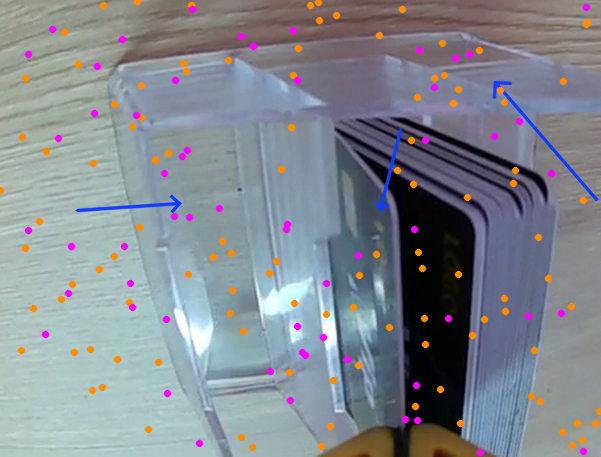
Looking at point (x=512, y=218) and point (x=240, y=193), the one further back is point (x=240, y=193).
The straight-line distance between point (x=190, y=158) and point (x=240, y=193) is 0.7 in.
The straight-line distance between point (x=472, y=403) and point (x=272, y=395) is 4.2 in.
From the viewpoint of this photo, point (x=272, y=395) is 7.3 in away.
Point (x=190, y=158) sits 5.7 in from the camera.
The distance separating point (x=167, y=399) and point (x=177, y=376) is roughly 0.5 in.
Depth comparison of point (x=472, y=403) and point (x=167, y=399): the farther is point (x=167, y=399).
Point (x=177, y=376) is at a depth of 7.0 in.
